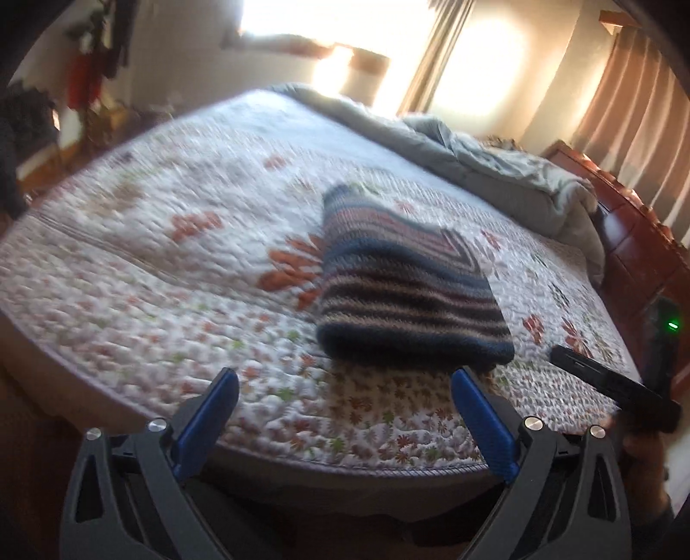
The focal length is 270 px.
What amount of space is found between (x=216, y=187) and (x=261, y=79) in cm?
192.2

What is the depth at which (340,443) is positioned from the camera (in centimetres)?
20.5

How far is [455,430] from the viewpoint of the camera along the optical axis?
24.6 centimetres

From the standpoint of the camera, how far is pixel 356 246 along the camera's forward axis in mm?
271

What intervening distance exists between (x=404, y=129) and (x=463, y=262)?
3.489ft

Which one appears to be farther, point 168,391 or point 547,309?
point 547,309

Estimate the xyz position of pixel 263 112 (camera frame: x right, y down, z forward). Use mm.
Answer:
(-353, -783, 910)

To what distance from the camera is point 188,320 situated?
0.23 m

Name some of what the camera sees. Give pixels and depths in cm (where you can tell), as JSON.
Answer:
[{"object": "window", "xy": [327, 30]}, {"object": "quilt", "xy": [151, 258], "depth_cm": 25.5}, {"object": "curtain", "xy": [625, 129]}]

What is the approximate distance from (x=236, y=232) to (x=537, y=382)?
0.52 m

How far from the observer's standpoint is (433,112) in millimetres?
1657

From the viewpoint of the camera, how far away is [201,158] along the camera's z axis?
0.46m

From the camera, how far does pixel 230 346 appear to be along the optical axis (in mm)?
226

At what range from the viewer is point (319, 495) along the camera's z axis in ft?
0.62

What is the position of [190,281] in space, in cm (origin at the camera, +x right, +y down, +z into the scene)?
(-17.1, -1.3, 26.0)

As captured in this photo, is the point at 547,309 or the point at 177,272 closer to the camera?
the point at 177,272

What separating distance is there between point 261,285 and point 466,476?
1.072 ft

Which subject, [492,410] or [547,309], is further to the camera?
[547,309]
